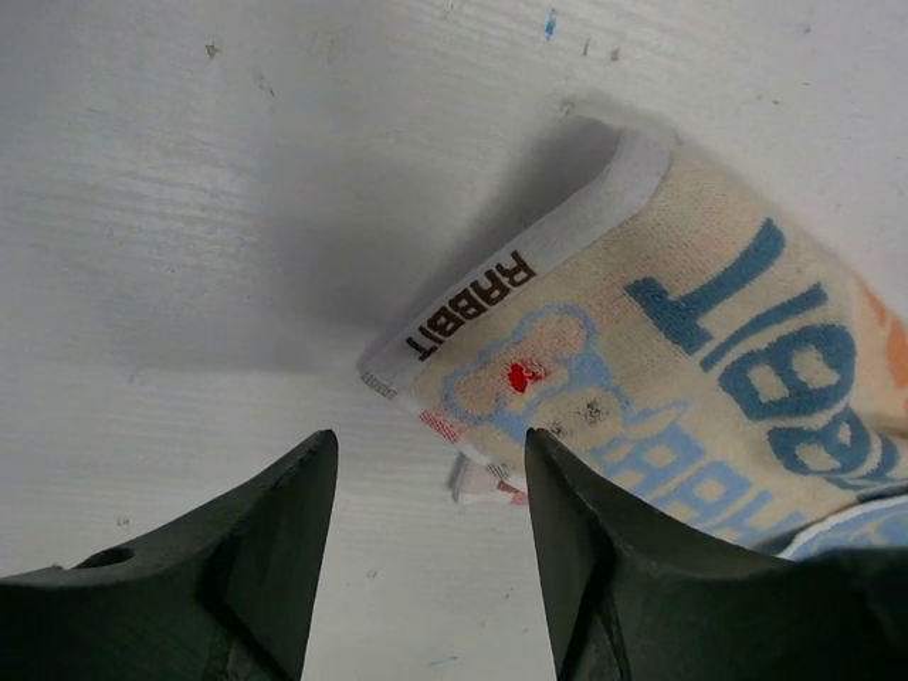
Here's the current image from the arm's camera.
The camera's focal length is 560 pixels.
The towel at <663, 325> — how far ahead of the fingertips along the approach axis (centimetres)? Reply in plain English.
The approach-axis offset between the TCP and the towel at <663, 325> is 3.0 cm.
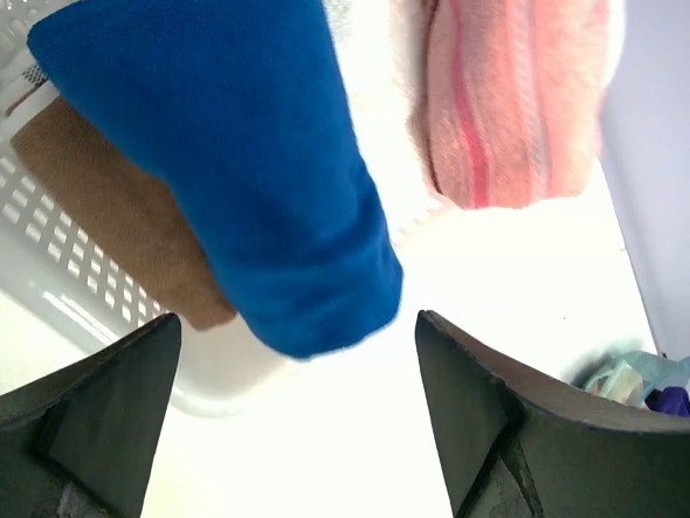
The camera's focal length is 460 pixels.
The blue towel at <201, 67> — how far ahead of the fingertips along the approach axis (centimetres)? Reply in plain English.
The approach-axis offset between the TCP and the blue towel at <201, 67> is 4.6 cm.
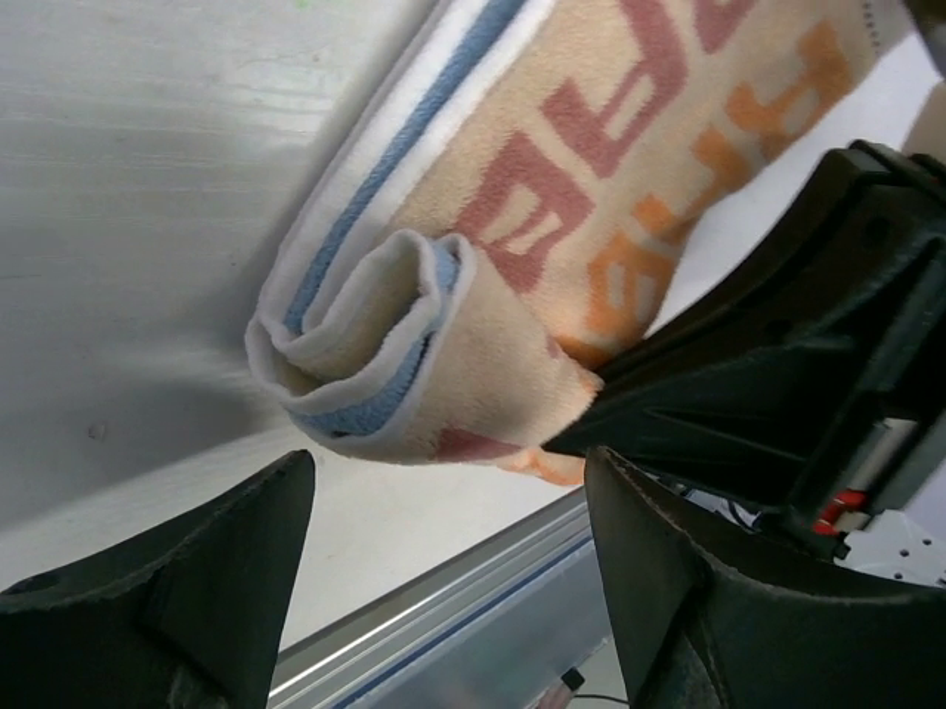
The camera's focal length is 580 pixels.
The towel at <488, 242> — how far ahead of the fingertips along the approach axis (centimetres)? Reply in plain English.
The approach-axis offset between the TCP and the towel at <488, 242> is 3.9 cm.
